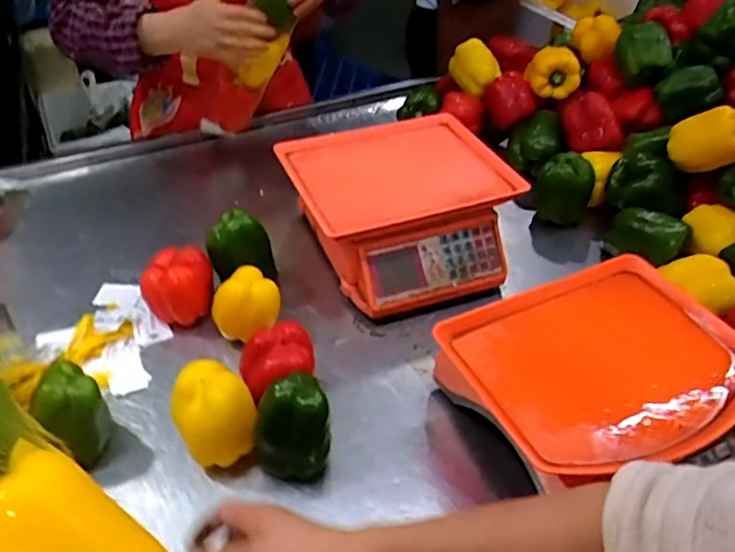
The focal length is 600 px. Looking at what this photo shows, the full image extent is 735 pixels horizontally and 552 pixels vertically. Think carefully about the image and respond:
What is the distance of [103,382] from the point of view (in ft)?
2.298

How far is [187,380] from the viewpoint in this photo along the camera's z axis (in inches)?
23.92

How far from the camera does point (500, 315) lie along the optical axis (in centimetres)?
63.5

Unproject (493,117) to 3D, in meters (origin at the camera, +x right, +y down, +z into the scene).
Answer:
(0.219, -0.275, 1.040)

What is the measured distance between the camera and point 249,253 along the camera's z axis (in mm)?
762

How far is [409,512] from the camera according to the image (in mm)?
606

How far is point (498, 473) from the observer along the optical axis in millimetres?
650

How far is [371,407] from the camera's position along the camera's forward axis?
0.688 metres

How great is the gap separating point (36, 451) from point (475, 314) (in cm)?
46.5

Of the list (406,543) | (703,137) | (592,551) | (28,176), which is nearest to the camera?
(592,551)

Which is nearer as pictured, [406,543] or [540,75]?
[406,543]

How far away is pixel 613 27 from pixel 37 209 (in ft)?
3.286

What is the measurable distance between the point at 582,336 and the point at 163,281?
500 mm

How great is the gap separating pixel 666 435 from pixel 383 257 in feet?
1.248

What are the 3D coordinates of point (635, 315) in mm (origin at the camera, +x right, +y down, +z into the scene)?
(296, 44, 660)

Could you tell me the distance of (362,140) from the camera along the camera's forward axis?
888mm

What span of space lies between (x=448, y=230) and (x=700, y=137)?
36.6cm

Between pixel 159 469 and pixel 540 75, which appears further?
pixel 540 75

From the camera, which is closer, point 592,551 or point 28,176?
point 592,551

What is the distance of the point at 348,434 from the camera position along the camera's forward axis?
65.7cm

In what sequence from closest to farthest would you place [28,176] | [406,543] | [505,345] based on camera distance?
[406,543] → [505,345] → [28,176]

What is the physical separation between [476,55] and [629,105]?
0.269m

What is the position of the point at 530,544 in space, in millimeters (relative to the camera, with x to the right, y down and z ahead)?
(108, 177, 396)
